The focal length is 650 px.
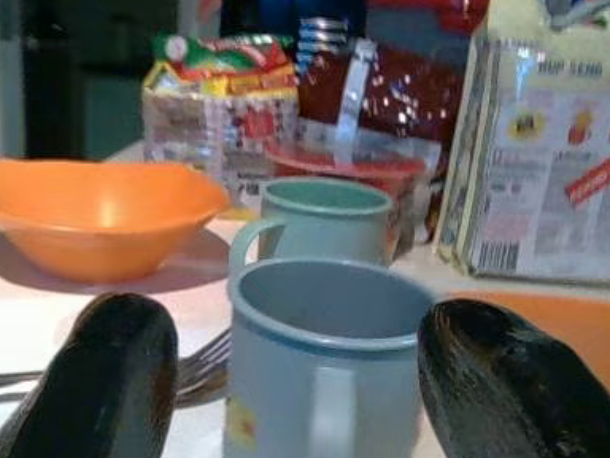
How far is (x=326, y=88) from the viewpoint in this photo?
578mm

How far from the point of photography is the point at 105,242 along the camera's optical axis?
37.4 cm

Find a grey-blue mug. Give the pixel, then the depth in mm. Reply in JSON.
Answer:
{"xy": [324, 382], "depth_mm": 205}

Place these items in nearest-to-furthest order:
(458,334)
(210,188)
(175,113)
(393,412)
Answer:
1. (458,334)
2. (393,412)
3. (210,188)
4. (175,113)

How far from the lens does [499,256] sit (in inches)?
19.81

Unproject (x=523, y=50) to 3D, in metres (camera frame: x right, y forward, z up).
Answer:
(0.149, 0.467, 0.122)

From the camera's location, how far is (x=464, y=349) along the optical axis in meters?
0.086

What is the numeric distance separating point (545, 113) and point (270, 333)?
0.334 meters

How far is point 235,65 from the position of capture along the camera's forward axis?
0.646 meters

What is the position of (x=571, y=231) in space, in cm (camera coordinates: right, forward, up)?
(19.5, 49.7, -0.3)

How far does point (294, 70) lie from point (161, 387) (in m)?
0.544

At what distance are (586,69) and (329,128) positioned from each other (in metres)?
0.207

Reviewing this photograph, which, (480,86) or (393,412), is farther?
(480,86)

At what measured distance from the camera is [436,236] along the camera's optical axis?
0.564m

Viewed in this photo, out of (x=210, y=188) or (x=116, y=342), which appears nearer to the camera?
(x=116, y=342)

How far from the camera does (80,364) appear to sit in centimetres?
7.3

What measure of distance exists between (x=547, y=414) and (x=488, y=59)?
1.482ft

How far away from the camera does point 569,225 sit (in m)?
0.495
